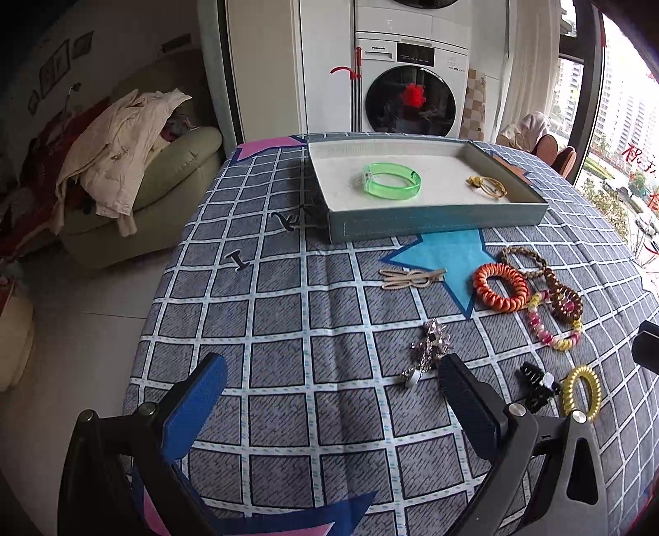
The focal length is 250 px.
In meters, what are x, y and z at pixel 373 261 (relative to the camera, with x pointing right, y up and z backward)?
(0.035, 0.017, -0.214)

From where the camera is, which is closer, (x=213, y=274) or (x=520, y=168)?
(x=213, y=274)

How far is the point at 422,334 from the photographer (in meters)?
0.17

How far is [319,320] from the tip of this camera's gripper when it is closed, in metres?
0.05

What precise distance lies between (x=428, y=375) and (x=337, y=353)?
0.203 feet

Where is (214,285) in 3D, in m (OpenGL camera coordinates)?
(-0.104, -0.003, -0.208)

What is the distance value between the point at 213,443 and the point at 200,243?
19.8 cm

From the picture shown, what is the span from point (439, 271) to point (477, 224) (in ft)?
0.32

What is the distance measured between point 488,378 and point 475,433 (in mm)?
92

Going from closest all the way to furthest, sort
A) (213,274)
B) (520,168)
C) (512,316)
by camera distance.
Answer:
1. (512,316)
2. (213,274)
3. (520,168)

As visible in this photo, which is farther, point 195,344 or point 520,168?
point 520,168

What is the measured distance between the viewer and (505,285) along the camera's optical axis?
7.57 inches

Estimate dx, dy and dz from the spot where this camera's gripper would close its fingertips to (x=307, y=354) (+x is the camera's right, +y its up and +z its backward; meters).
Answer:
(-0.016, -0.013, -0.031)

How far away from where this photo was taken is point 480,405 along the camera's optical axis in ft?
0.23

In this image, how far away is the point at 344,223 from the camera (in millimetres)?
214

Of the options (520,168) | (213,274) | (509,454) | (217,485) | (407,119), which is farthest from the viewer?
(407,119)

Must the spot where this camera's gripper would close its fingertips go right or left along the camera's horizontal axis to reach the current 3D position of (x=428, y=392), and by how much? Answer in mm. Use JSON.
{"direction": "right", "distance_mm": 60}

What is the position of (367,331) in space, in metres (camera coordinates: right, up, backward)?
(0.024, -0.034, -0.172)

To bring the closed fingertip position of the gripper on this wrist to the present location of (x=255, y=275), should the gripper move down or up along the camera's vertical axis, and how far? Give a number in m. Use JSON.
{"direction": "up", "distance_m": 0.040}

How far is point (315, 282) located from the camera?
201 mm

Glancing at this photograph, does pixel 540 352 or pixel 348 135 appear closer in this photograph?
pixel 540 352

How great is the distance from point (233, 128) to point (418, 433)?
1201 millimetres

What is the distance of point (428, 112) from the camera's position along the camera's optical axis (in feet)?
3.46

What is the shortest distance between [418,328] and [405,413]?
0.06 meters

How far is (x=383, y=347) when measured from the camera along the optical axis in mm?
163

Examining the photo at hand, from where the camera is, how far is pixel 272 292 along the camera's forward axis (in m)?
0.20

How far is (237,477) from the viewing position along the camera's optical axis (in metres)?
0.11
